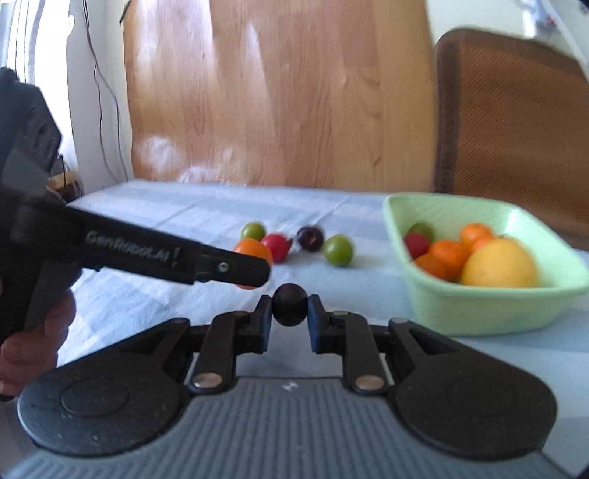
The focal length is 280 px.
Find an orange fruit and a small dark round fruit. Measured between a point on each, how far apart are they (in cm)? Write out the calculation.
Orange fruit: at (452, 253), depth ~ 19.8 cm
Small dark round fruit: at (289, 300), depth ~ 13.2 cm
Offset across the image ~ 13.6 cm
Depth offset = 19.8 - 13.2 = 6.6 cm
Total distance = sqrt(offset across the image**2 + depth offset**2) = sqrt(13.6**2 + 6.6**2) = 15.1 cm
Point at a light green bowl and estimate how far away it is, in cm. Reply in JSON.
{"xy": [448, 308], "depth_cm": 13.9}
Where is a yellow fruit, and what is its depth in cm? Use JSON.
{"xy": [501, 263], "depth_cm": 13.8}
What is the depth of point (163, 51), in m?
0.51
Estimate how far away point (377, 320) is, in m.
0.18
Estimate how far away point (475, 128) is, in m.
0.33
